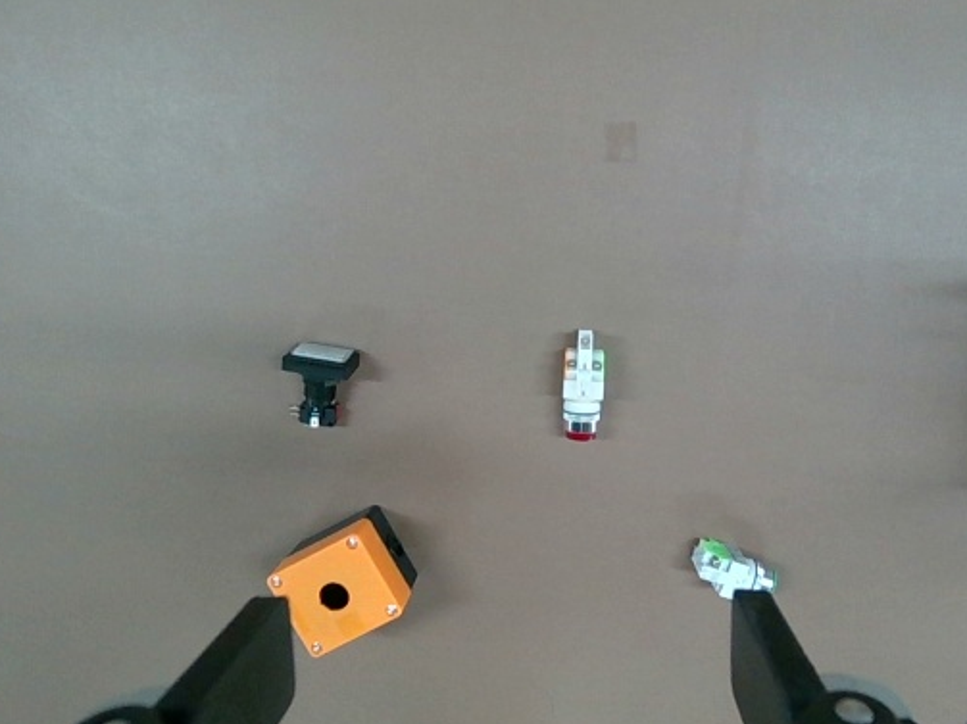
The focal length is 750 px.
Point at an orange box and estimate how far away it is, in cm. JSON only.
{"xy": [343, 580], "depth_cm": 54.2}
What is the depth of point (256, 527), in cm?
60.4
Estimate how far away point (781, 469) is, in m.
0.60
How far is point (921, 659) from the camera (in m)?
0.62
